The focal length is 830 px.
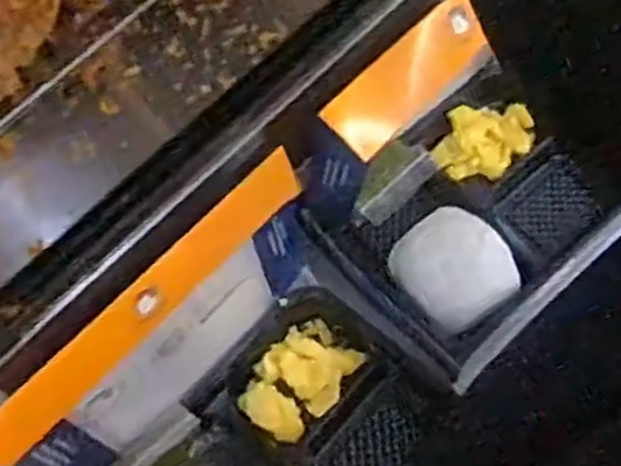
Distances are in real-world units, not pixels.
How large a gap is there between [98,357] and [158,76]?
0.650 ft

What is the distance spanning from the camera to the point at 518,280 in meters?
0.609

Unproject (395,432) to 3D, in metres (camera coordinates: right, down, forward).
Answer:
(0.058, 0.137, 0.559)

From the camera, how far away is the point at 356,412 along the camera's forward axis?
23.11 inches

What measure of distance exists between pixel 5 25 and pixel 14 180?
10.8cm

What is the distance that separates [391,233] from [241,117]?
0.169 m

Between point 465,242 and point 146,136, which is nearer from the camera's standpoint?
point 146,136

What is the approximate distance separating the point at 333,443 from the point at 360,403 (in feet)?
0.111

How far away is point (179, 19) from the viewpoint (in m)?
0.571

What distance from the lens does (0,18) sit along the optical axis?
0.470 meters

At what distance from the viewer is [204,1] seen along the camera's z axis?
0.578m

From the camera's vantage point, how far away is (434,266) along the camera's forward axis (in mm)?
612

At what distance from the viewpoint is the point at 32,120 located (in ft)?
1.800

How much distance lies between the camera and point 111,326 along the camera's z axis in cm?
45.8

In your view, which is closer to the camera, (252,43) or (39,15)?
(39,15)

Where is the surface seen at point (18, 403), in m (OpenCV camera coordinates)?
(-0.147, 0.088, 0.438)

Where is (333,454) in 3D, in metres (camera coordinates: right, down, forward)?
(0.016, 0.155, 0.574)

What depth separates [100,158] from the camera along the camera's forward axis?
1.832 ft

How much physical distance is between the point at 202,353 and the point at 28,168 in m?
0.165

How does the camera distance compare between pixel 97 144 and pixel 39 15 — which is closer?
pixel 39 15

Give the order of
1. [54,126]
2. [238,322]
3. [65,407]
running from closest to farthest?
1. [65,407]
2. [54,126]
3. [238,322]

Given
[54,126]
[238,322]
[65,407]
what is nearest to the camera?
[65,407]

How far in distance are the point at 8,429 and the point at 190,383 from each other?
6.46 inches
